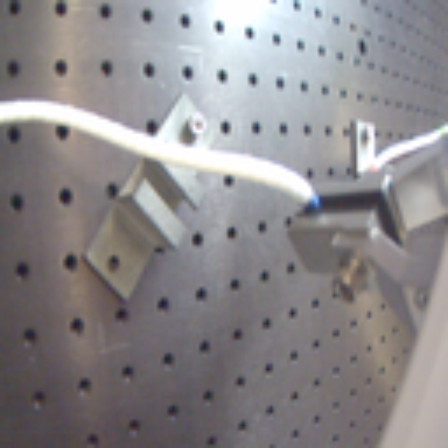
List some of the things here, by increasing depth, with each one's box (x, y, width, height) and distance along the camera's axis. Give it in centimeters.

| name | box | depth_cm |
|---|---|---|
| metal bracket | [88, 94, 122, 207] | 17.9 |
| metal bolt | [189, 112, 17, 24] | 20.5 |
| metal bracket | [350, 119, 24, 56] | 30.1 |

